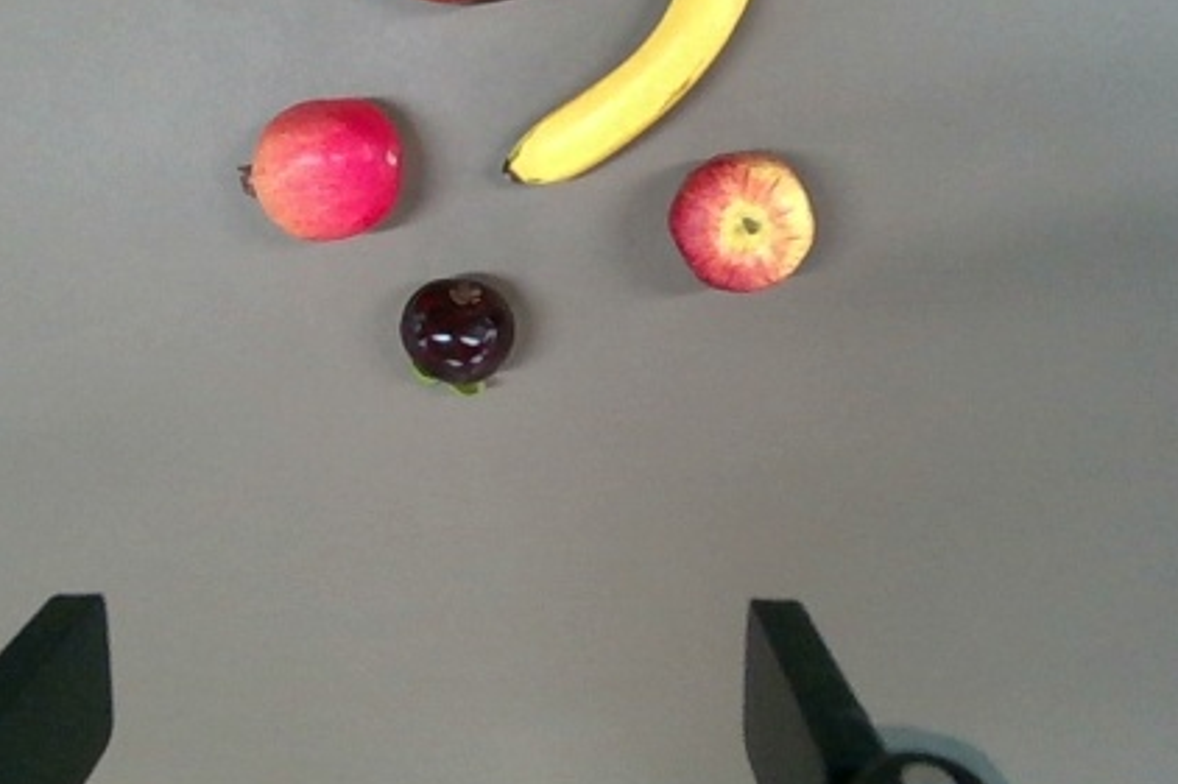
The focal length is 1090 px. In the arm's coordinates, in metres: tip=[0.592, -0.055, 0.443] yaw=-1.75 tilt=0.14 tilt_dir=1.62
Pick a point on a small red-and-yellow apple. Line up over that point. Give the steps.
Small red-and-yellow apple: at (743, 221)
Where the gripper would land: (590, 259)
Offset right in the image ≈ 0.078 m
Offset up in the image ≈ 0.027 m
Image right, in the arm's axes = (cos(yaw), sin(yaw)) = (cos(-1.75), sin(-1.75)) = (-0.178, -0.984)
Image up, in the arm's axes = (-sin(yaw), cos(yaw)) = (0.984, -0.178)
Move = offset right × image right + offset up × image up = 0.078 × (-0.178, -0.984) + 0.027 × (0.984, -0.178) = (0.013, -0.082) m
New position = tip + move = (0.592, -0.055) + (0.013, -0.082) = (0.605, -0.137) m
Length of the move = √(0.013² + (-0.082)²) = 0.083 m
Lined up already (within 0.02 m)? 0.083 ≥ 0.02, so no
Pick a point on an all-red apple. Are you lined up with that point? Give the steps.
All-red apple: at (327, 168)
Where the gripper would land: (590, 259)
Offset right in the image ≈ -0.128 m
Offset up in the image ≈ 0.056 m
Image right, in the arm's axes = (cos(yaw), sin(yaw)) = (cos(-1.75), sin(-1.75)) = (-0.178, -0.984)
Image up, in the arm's axes = (-sin(yaw), cos(yaw)) = (0.984, -0.178)
Move = offset right × image right + offset up × image up = -0.128 × (-0.178, -0.984) + 0.056 × (0.984, -0.178) = (0.078, 0.116) m
New position = tip + move = (0.592, -0.055) + (0.078, 0.116) = (0.670, 0.061) m
Length of the move = √(0.078² + 0.116²) = 0.140 m
Lined up (within 0.02 m)? 0.140 ≥ 0.02, so no
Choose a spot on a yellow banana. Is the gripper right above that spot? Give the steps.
Yellow banana: at (690, 34)
Where the gripper would land: (590, 259)
Offset right in the image ≈ 0.054 m
Offset up in the image ≈ 0.119 m
Image right, in the arm's axes = (cos(yaw), sin(yaw)) = (cos(-1.75), sin(-1.75)) = (-0.178, -0.984)
Image up, in the arm's axes = (-sin(yaw), cos(yaw)) = (0.984, -0.178)
Move = offset right × image right + offset up × image up = 0.054 × (-0.178, -0.984) + 0.119 × (0.984, -0.178) = (0.107, -0.074) m
New position = tip + move = (0.592, -0.055) + (0.107, -0.074) = (0.699, -0.129) m
Length of the move = √(0.107² + (-0.074)²) = 0.130 m
Lined up (within 0.02 m)? 0.130 ≥ 0.02, so no
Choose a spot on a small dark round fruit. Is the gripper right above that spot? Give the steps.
Small dark round fruit: at (456, 327)
Where the gripper would land: (590, 259)
Offset right in the image ≈ -0.068 m
Offset up in the image ≈ -0.030 m
Image right, in the arm's axes = (cos(yaw), sin(yaw)) = (cos(-1.75), sin(-1.75)) = (-0.178, -0.984)
Image up, in the arm's axes = (-sin(yaw), cos(yaw)) = (0.984, -0.178)
Move = offset right × image right + offset up × image up = -0.068 × (-0.178, -0.984) + (-0.030) × (0.984, -0.178) = (-0.017, 0.072) m
New position = tip + move = (0.592, -0.055) + (-0.017, 0.072) = (0.575, 0.017) m
Length of the move = √((-0.017)² + 0.072²) = 0.074 m
Lined up (within 0.02 m)? 0.074 ≥ 0.02, so no
